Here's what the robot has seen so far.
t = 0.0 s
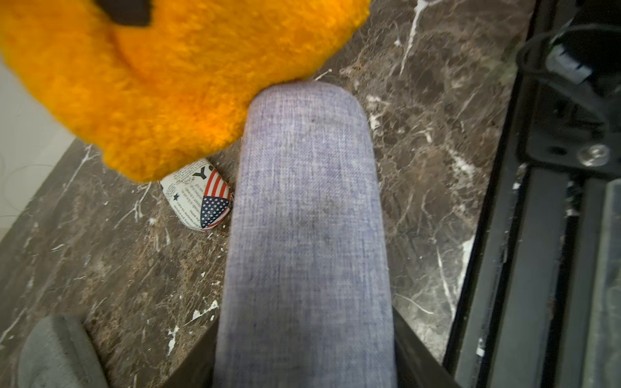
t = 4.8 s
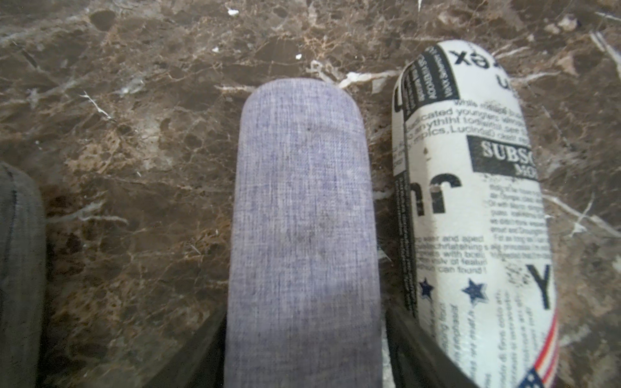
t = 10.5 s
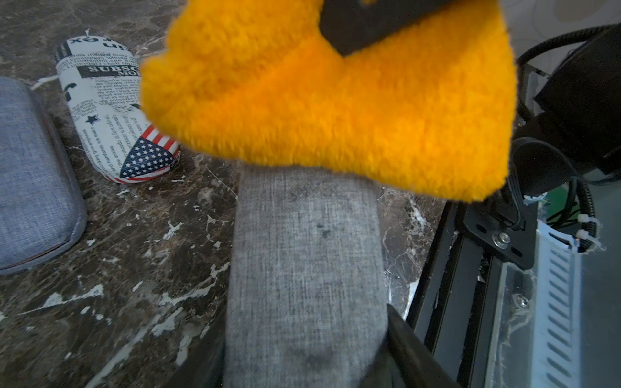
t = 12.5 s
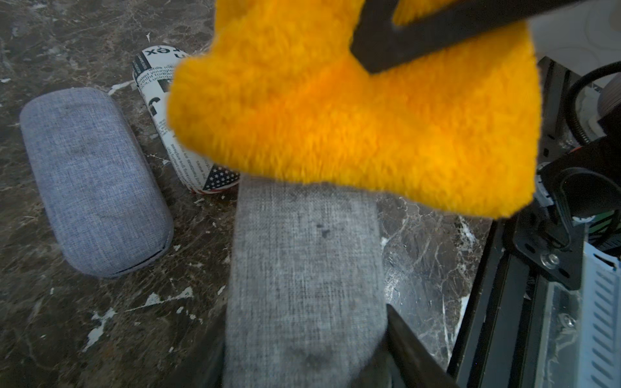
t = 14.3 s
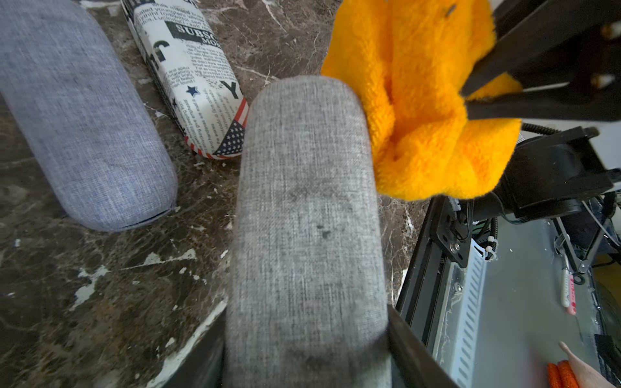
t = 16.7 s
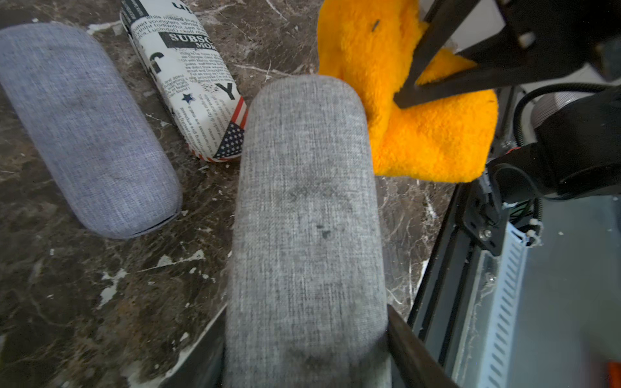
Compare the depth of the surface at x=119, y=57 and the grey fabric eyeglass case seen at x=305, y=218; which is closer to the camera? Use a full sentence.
Between the surface at x=119, y=57 and the grey fabric eyeglass case seen at x=305, y=218, the one more in the foreground is the grey fabric eyeglass case seen at x=305, y=218.
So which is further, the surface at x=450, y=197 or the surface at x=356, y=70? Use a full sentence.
Comparing how far the surface at x=450, y=197 and the surface at x=356, y=70 are from the camera, the farther is the surface at x=450, y=197.
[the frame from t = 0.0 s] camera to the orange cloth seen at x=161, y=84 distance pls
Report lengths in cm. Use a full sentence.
The estimated depth of the orange cloth seen at x=161, y=84 from the camera is 8.3 cm.
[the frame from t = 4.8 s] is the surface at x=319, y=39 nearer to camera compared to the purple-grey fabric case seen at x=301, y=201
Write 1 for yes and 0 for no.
0
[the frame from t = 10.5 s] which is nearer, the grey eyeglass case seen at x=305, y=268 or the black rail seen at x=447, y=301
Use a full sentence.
Between the black rail seen at x=447, y=301 and the grey eyeglass case seen at x=305, y=268, the nearer to the camera turns out to be the grey eyeglass case.
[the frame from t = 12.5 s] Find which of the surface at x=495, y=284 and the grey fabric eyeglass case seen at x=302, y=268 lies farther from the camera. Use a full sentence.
Of the surface at x=495, y=284 and the grey fabric eyeglass case seen at x=302, y=268, the one sitting further away is the surface at x=495, y=284.
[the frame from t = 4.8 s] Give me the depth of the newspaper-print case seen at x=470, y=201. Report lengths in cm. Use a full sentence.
The distance from the camera to the newspaper-print case seen at x=470, y=201 is 8.7 cm.
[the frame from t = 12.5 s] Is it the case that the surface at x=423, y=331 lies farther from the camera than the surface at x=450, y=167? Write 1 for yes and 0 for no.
1
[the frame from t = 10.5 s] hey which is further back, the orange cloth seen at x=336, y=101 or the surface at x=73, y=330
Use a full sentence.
Looking at the orange cloth seen at x=336, y=101 and the surface at x=73, y=330, the one further back is the surface at x=73, y=330.
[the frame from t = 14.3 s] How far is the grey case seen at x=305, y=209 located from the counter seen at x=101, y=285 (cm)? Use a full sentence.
The grey case seen at x=305, y=209 and the counter seen at x=101, y=285 sit about 14.6 cm from each other.
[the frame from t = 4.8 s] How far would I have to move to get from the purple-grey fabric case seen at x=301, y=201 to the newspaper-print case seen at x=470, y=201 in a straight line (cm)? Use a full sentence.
A string stretched from the purple-grey fabric case seen at x=301, y=201 to the newspaper-print case seen at x=470, y=201 would measure 6.7 cm.
